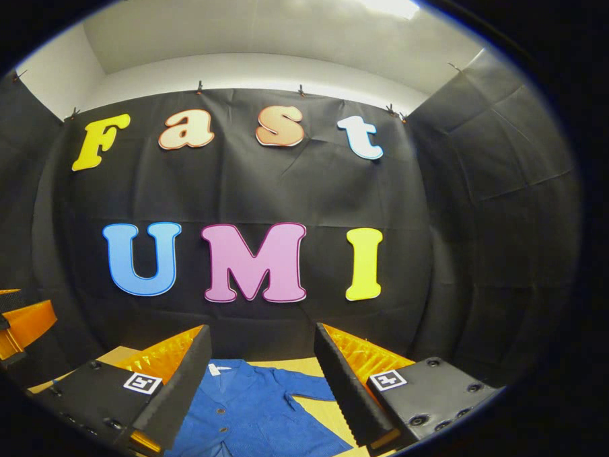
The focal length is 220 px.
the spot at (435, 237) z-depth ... 97 centimetres.
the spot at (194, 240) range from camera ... 71 centimetres.
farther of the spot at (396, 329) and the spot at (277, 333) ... The spot at (396, 329).
